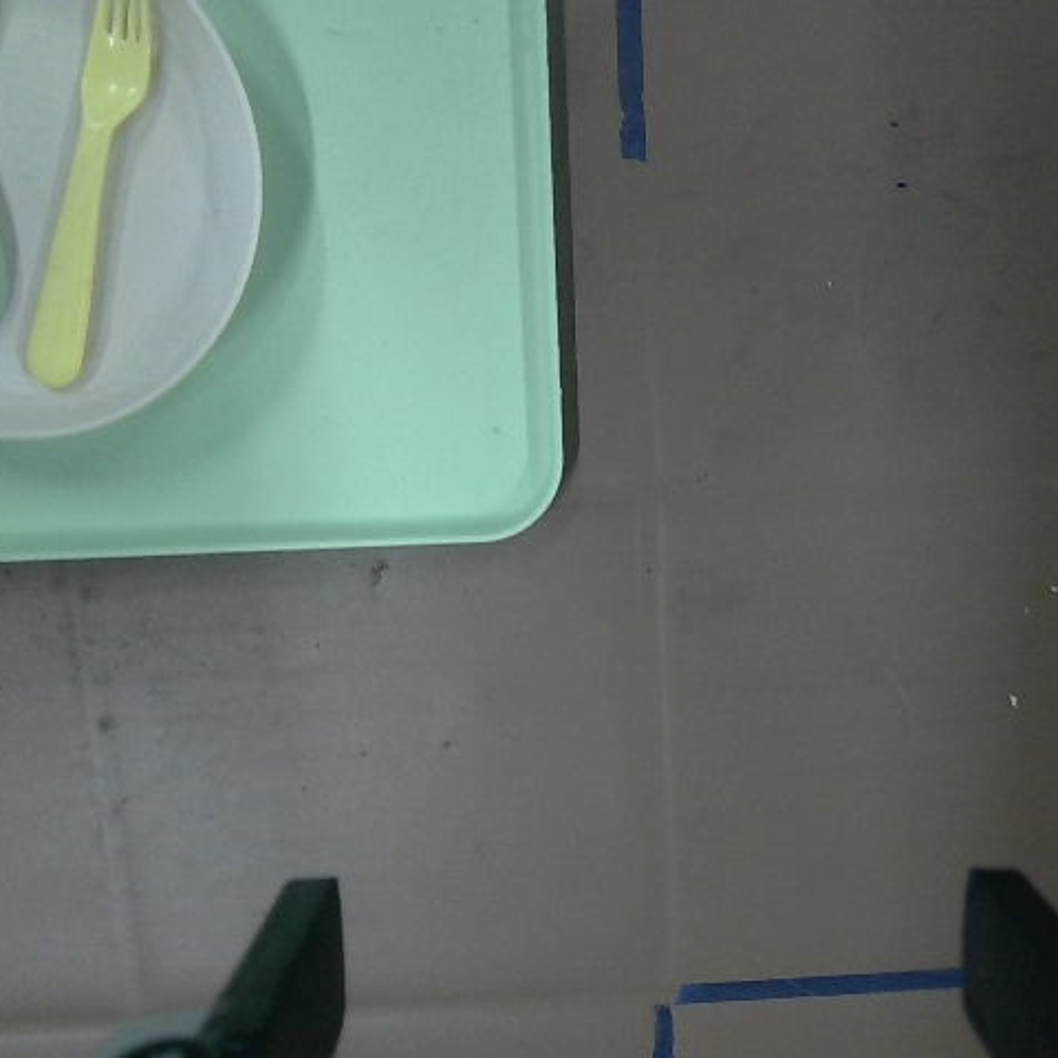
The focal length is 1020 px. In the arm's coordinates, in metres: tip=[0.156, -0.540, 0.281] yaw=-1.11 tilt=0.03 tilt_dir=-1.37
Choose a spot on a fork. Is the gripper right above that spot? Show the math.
Fork: pixel (117, 71)
Where the gripper would land: (587, 595)
Error right in the image ≈ -0.173 m
Error up in the image ≈ 0.211 m
Image right, in the arm's axes = (cos(yaw), sin(yaw)) = (cos(-1.11), sin(-1.11)) = (0.445, -0.896)
Image up, in the arm's axes = (-sin(yaw), cos(yaw)) = (0.896, 0.445)
Move = error right × image right + error up × image up = -0.173 × (0.445, -0.896) + 0.211 × (0.896, 0.445) = (0.112, 0.249) m
New position = tip + move = (0.156, -0.540) + (0.112, 0.249) = (0.268, -0.291) m
Distance to move = √(0.112² + 0.249²) = 0.273 m
Lined up (within 0.02 m)? 0.273 ≥ 0.02, so no
